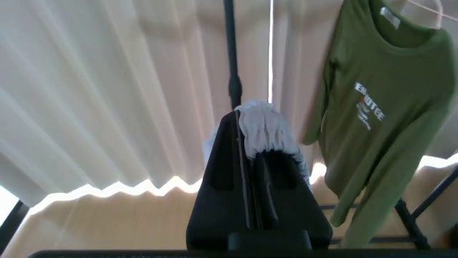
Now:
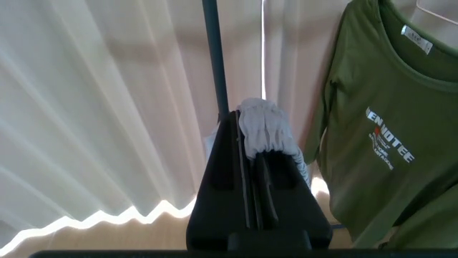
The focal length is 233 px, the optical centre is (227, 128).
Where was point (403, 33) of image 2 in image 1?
[382, 13]
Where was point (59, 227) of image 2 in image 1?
[82, 194]
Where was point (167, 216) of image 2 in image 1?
[178, 190]
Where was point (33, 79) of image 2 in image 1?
[79, 50]
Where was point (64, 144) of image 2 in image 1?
[96, 111]
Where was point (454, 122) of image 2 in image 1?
[412, 80]
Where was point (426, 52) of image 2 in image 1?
[396, 27]
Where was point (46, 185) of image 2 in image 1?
[76, 150]
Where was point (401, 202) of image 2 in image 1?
[376, 154]
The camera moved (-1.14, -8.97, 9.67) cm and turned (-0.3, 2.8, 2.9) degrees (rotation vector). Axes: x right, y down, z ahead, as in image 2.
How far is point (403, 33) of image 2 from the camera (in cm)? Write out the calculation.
Match in image 1: (382, 13)
Lens distortion: small
With the camera's turn undone = (382, 13) rotated by (0.3, -2.8, -2.9) degrees = (361, 8)
Parallax in x = 361 − 403 = -42 px
Pixels from centre = 361 − 227 = 134 px
Depth = (focal length × move right − pixels from centre × move ahead) / parallax = (233 × (-1.14) − 134 × 9.67) / (-42) = (-265.62 − 1295.78) / (-42) = -1561.4 / (-42) = 37.2 cm
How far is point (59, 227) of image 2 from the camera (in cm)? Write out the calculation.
Match in image 1: (82, 194)
Lens distortion: small
With the camera's turn undone = (82, 194) rotated by (0.3, -2.8, -2.9) degrees = (70, 203)
Parallax in y = 203 − 227 = -24 px
Pixels from centre = 203 − 128 = 75 px
Depth = (focal length × move down − pixels from centre × move ahead) / parallax = (233 × (-8.97) − 75 × 9.67) / (-24) = (-2090.01 − 725.25) / (-24) = -2815.26 / (-24) = 117.3 cm
